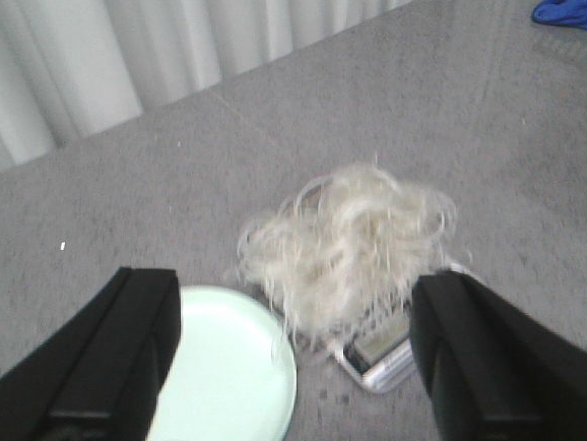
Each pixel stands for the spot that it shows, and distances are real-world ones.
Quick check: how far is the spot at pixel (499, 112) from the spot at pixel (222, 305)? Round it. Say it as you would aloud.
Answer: Forty-five centimetres.
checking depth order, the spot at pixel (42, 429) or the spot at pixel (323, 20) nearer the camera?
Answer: The spot at pixel (42, 429).
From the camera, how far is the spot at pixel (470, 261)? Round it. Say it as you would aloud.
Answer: Fifty centimetres.
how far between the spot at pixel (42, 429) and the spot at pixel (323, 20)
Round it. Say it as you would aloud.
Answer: Eighty-three centimetres.
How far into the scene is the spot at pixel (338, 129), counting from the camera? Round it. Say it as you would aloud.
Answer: Sixty-six centimetres.
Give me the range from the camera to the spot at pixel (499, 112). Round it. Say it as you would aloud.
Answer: Sixty-six centimetres.
